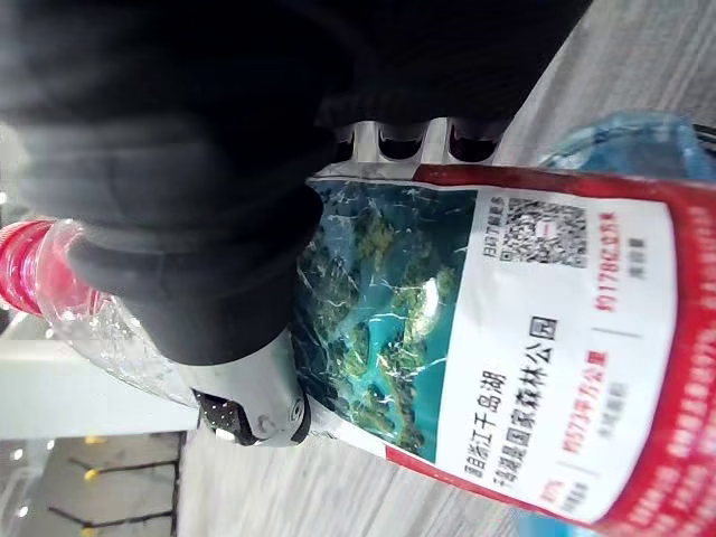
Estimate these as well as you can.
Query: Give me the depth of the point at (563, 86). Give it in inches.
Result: About 22.5in.
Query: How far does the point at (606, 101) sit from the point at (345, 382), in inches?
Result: About 25.4in apart.
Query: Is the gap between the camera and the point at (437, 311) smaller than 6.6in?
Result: Yes
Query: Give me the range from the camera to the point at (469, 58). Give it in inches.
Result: It's 2.5in away.
